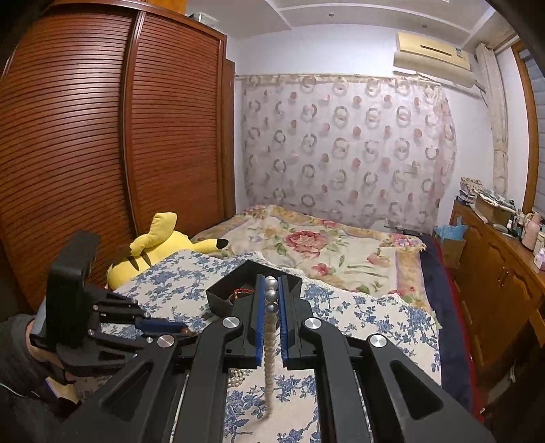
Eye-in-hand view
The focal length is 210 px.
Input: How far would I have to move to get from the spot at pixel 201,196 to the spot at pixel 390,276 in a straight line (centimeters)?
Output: My estimate is 120 cm.
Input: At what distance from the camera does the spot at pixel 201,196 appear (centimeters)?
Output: It's about 131 cm away.
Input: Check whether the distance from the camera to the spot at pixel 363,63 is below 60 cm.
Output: No
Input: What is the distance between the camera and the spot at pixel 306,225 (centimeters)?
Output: Around 145 cm.
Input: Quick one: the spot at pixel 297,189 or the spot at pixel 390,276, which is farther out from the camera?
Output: The spot at pixel 297,189 is more distant.
